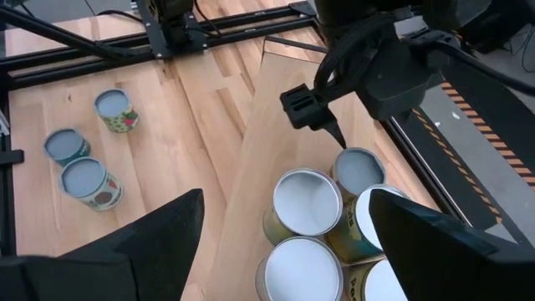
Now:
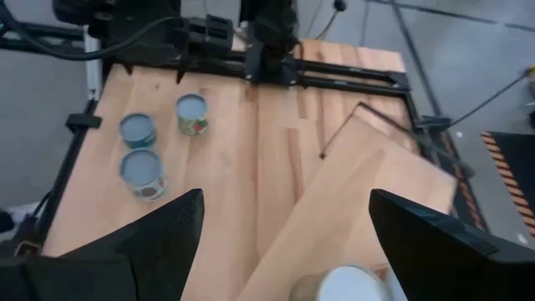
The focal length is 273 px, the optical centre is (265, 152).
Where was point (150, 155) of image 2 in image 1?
[89, 162]
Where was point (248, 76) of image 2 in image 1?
[158, 55]
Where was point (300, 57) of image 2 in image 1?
[204, 18]
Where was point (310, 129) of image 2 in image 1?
[238, 83]
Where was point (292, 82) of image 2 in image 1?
[204, 45]
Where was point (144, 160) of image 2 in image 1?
[84, 168]
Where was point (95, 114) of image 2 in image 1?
[13, 148]
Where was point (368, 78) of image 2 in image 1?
[274, 17]
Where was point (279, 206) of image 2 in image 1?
[235, 162]
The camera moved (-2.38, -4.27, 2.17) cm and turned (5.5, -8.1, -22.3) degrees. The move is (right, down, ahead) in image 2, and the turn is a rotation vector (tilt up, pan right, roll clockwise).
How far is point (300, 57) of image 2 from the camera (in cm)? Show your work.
Match in image 1: (204, 18)
Lens distortion: small
Corrected for the turn = (204, 18) rotated by (-5.5, 8.1, 22.3) degrees = (292, 44)
Shift in y = 44 − 57 = -13 px
Pixels from centre = 44 − 152 = -108 px
Depth = (focal length × move down − pixels from centre × move ahead) ÷ shift = (273 × (-4.27) − (-108) × 2.17) ÷ (-13) = (-1165.71 − (-234.36)) ÷ (-13) = -931.35 ÷ (-13) = 71.6 cm
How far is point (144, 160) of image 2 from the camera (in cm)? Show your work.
Match in image 1: (84, 168)
Lens distortion: small
Corrected for the turn = (84, 168) rotated by (-5.5, 8.1, 22.3) degrees = (136, 134)
Shift in y = 134 − 160 = -26 px
Pixels from centre = 134 − 152 = -18 px
Depth = (focal length × move down − pixels from centre × move ahead) ÷ shift = (273 × (-4.27) − (-18) × 2.17) ÷ (-26) = (-1165.71 − (-39.06)) ÷ (-26) = -1126.65 ÷ (-26) = 43.3 cm
